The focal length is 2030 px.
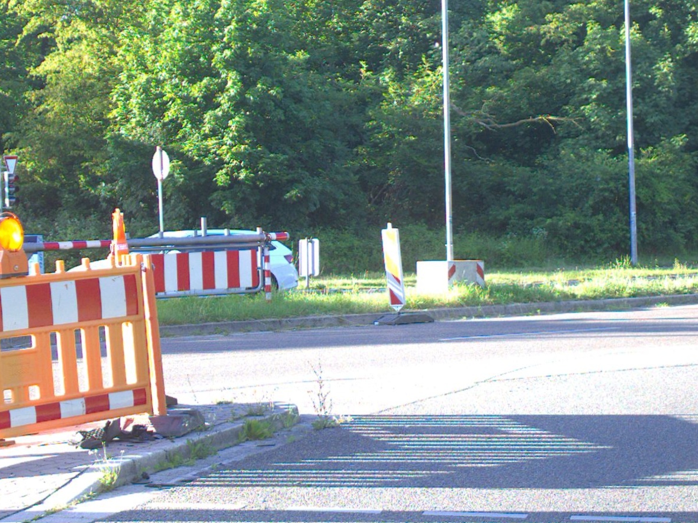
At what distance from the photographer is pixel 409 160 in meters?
60.2

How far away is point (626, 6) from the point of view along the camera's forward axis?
66422mm

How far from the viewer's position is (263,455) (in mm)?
12530

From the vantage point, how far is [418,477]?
11.5 metres

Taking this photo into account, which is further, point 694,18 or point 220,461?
point 694,18

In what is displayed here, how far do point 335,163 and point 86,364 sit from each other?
38869 mm

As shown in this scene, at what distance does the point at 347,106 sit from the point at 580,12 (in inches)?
471

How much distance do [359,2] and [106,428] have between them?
55003 mm

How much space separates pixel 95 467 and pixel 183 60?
149 ft

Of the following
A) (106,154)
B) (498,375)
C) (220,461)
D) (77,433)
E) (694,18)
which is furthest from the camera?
(694,18)

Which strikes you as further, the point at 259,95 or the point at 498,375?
the point at 259,95

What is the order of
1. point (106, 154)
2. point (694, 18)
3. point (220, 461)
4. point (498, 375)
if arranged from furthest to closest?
point (694, 18)
point (106, 154)
point (498, 375)
point (220, 461)

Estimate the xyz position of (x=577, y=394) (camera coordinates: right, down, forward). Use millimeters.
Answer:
(1842, 1069, 16385)

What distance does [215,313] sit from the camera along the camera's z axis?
26268 mm

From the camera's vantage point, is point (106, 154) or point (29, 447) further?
point (106, 154)

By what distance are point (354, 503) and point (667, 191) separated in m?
50.6

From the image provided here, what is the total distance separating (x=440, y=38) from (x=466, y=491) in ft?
187

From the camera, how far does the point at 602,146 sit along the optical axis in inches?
2456

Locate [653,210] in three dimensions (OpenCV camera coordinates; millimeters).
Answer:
(8885, -1476, 59230)

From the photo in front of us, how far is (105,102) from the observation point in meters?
62.6

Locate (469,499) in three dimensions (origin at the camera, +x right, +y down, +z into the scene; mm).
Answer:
(626, 1227, 10570)

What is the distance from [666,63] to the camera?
62.9 m

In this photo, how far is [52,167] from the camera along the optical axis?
5994 cm
